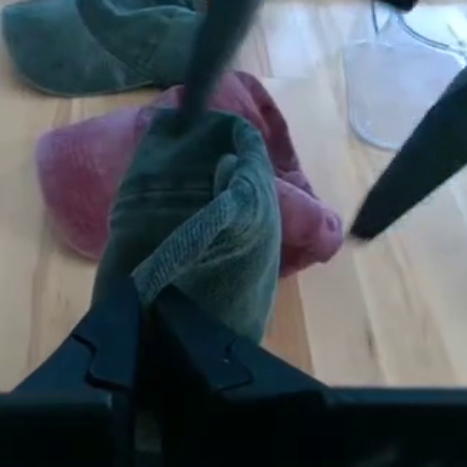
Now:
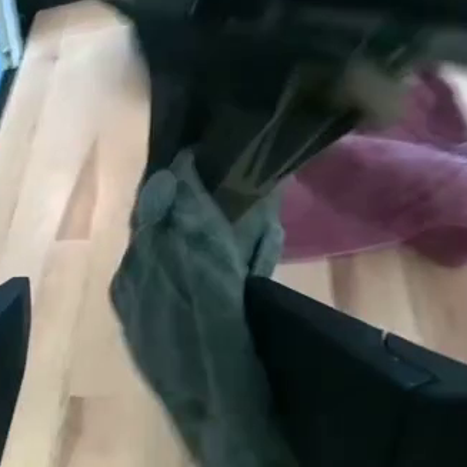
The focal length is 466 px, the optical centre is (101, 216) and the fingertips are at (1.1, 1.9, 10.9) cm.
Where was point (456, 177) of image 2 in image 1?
[285, 200]
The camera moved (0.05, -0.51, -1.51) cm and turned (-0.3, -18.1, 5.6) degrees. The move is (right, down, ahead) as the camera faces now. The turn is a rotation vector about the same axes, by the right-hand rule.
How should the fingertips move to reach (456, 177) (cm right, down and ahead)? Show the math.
Match in image 1: (285, 200)
Lens distortion: small, but there's too little parallax to triangulate reliably
Estimated depth ~ 25.2 cm
Right of the camera ~ 19.4 cm
Down from the camera ~ -2.1 cm
Offset = (right, down, depth) - fingertips = (19.4, -2.1, 25.2) - (1.1, 1.9, 10.9) = (18.3, -4.0, 14.3) cm
Would closing now pinch that exact spot? no
